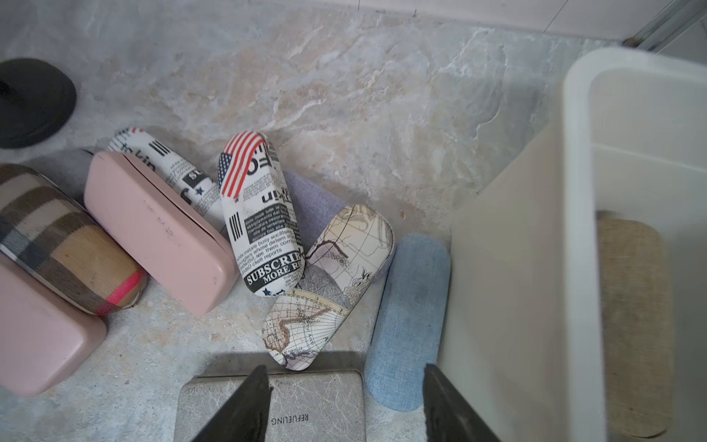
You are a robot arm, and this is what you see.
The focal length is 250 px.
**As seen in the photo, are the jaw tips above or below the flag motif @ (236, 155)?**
below

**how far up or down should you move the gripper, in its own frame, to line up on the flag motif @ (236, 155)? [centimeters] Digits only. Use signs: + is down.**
-4.2

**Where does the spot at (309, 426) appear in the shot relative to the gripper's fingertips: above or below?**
below

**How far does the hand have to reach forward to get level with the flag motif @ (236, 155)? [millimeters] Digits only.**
192

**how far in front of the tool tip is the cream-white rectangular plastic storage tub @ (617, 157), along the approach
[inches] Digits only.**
5.3

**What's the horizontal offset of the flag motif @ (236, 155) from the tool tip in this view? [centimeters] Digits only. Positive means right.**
-10.8

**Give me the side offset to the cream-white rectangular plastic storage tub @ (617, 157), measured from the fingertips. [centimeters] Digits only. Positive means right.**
21.0

